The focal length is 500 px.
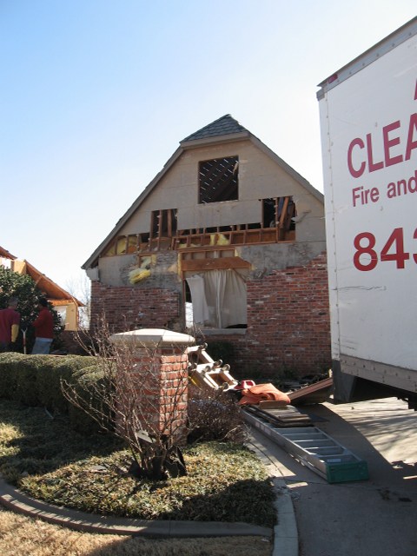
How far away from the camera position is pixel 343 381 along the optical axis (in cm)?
449

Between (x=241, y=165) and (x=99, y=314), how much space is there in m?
5.49

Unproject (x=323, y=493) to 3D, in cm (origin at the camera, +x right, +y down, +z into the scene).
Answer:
(106, 199, 466)

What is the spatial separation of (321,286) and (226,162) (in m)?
4.49

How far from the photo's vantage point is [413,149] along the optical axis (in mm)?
3600

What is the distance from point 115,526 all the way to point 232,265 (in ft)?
29.8

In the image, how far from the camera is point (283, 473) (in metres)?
5.20

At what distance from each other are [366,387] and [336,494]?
1.06 meters

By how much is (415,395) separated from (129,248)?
417 inches

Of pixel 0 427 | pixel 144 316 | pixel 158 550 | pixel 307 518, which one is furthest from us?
pixel 144 316

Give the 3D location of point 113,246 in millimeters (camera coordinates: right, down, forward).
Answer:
(-2675, -892, 14180)

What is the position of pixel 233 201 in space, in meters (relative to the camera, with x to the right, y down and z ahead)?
(0.63, -1.96, 12.85)

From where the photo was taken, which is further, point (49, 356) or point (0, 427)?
point (49, 356)

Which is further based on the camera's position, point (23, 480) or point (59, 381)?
point (59, 381)

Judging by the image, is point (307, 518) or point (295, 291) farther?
point (295, 291)

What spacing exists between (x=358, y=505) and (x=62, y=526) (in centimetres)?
248

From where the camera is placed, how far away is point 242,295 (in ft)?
41.7

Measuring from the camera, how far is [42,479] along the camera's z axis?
4613mm

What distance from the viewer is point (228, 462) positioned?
5102 millimetres

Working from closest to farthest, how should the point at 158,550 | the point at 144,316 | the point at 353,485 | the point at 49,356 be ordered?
the point at 158,550, the point at 353,485, the point at 49,356, the point at 144,316

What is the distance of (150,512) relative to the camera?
396cm

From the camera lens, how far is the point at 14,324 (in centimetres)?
1038

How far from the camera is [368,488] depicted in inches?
190
